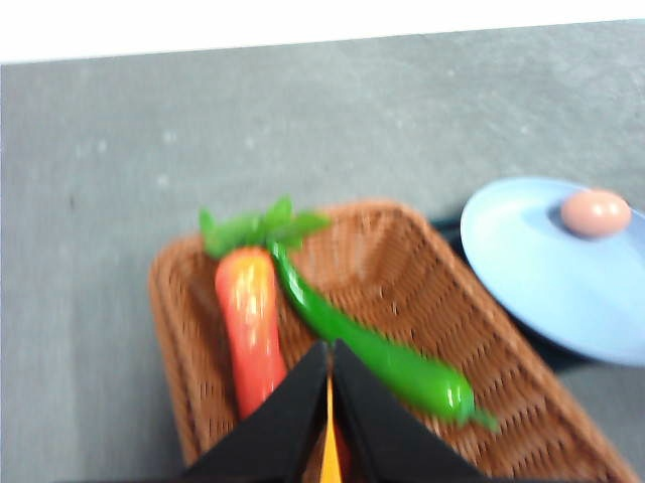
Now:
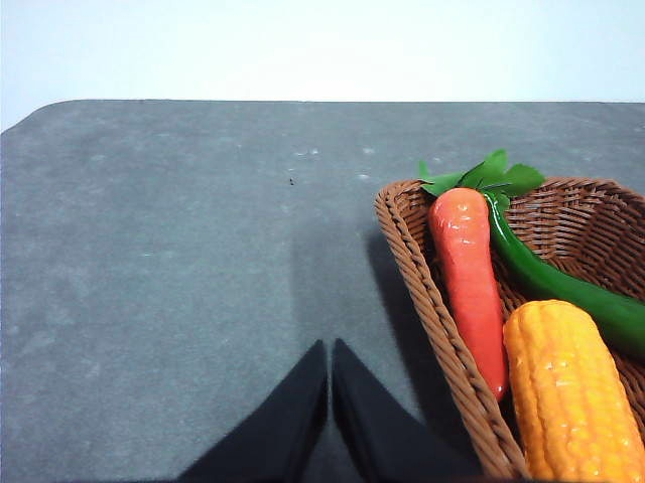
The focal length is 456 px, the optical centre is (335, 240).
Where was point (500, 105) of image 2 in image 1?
[320, 46]
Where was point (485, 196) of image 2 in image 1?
[271, 253]
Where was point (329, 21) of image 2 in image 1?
out of view
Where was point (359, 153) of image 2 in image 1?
[158, 142]
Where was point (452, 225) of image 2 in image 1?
[232, 303]
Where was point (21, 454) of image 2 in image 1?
out of view
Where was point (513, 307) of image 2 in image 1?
hidden
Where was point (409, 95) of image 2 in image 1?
[219, 40]
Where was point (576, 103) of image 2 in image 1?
[397, 37]
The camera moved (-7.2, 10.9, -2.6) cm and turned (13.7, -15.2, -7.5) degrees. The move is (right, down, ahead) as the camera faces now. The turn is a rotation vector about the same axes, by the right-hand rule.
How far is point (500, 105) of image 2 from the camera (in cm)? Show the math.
In image 1: (320, 46)
Lens distortion: small
Without the rotation = (320, 46) rotated by (-13.7, 15.2, 7.5) degrees = (458, 169)
Shift in y = 169 - 105 = 64 px
Pixels from centre = 169 - 240 = -71 px
Depth = (focal length * move down - pixels from centre * move ahead) / shift = (456 * 10.9 - (-71) * (-2.6)) / 64 = (4970.4 - 184.6) / 64 = 4785.8 / 64 = 74.8 cm
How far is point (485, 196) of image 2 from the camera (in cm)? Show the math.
In image 1: (271, 253)
Lens distortion: small
Without the rotation = (271, 253) rotated by (-13.7, 15.2, 7.5) degrees = (384, 364)
Shift in y = 364 - 196 = 168 px
Pixels from centre = 364 - 240 = 124 px
Depth = (focal length * move down - pixels from centre * move ahead) / shift = (456 * 10.9 - 124 * (-2.6)) / 168 = (4970.4 - (-322.4)) / 168 = 5292.8 / 168 = 31.5 cm
